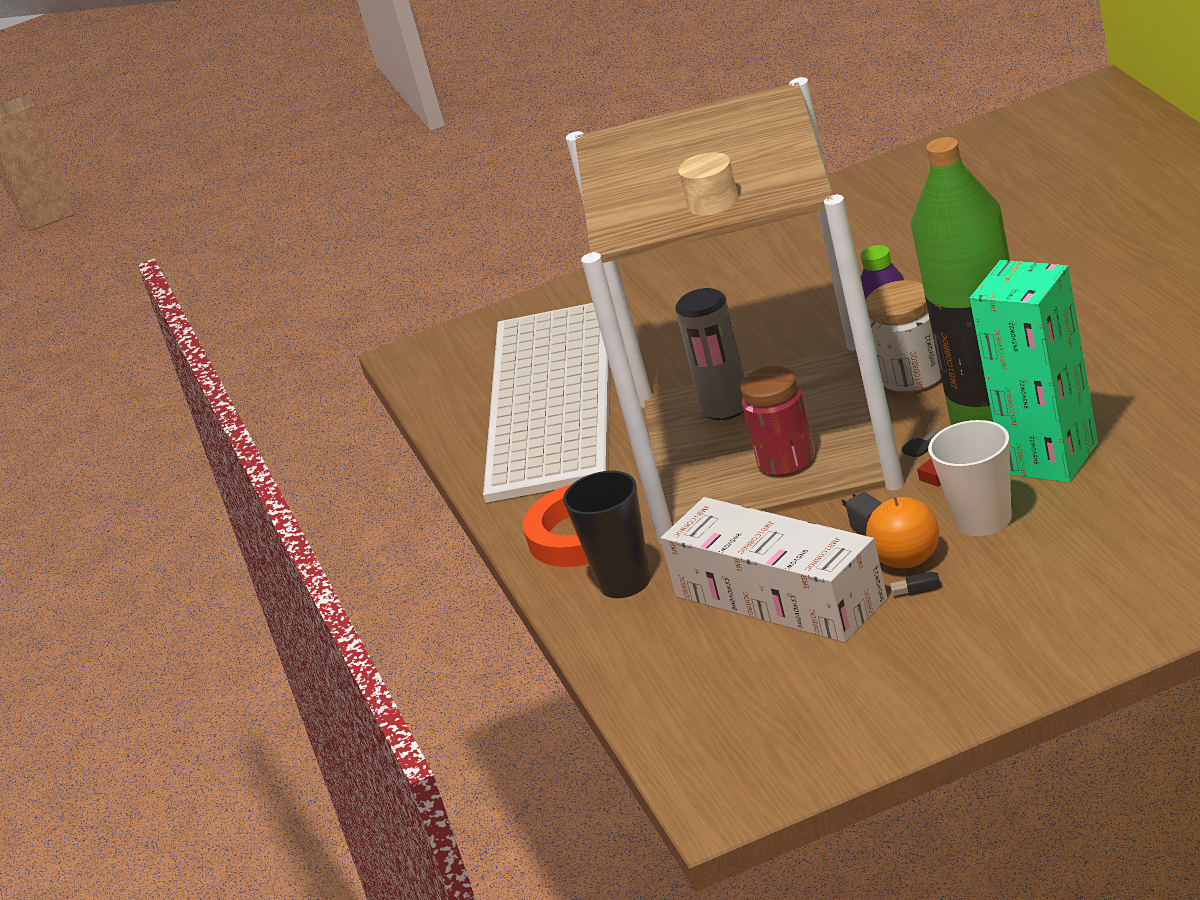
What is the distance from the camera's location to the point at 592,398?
3119mm

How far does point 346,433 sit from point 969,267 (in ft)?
7.907

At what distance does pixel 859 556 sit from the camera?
8.766 ft

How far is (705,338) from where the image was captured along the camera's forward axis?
117.30 inches

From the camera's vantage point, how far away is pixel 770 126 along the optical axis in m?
2.866

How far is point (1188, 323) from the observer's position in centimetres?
300.1

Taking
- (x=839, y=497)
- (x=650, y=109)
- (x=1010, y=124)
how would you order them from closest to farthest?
(x=839, y=497) < (x=1010, y=124) < (x=650, y=109)

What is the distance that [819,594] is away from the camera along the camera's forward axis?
2664 mm

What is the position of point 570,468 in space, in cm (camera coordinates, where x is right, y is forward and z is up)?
(-3.0, 301.0, -1.9)

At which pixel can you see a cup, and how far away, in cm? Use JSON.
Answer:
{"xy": [610, 531], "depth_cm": 277.2}

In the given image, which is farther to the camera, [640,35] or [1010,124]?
[640,35]

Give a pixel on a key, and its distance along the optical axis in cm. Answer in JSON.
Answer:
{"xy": [918, 445], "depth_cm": 292.0}

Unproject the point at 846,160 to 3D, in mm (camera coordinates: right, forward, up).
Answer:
(464, 5493, 545)

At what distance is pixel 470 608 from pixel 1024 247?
155.3cm

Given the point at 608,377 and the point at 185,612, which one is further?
the point at 185,612

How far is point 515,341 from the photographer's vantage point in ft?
10.700

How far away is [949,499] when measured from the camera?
2762 mm

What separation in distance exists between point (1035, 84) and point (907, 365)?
270.7 centimetres

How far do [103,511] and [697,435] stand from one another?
2.236 m
